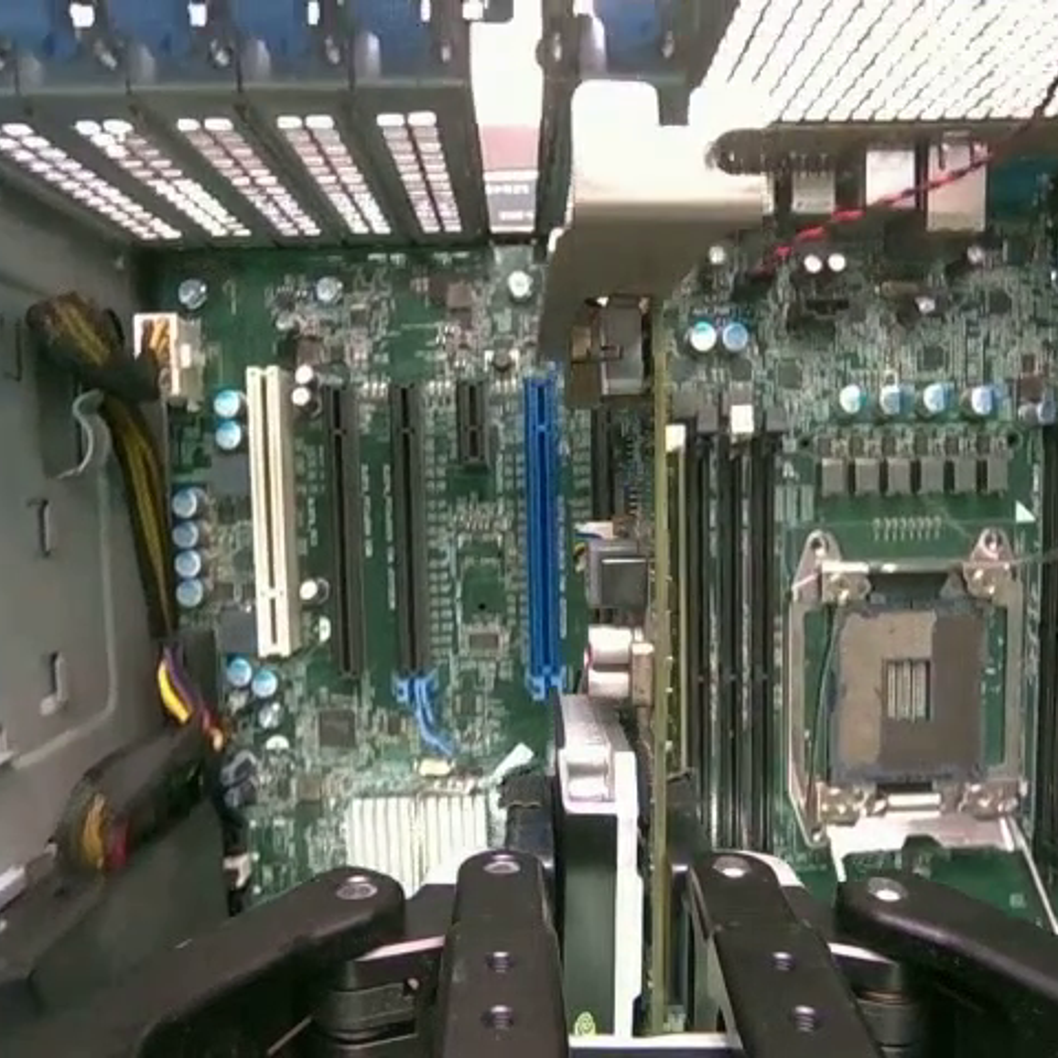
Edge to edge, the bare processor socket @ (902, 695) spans 3.0 inches.
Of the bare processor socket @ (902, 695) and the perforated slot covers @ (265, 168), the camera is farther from the bare processor socket.
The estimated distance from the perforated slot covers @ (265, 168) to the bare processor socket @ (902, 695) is 9.4 inches.
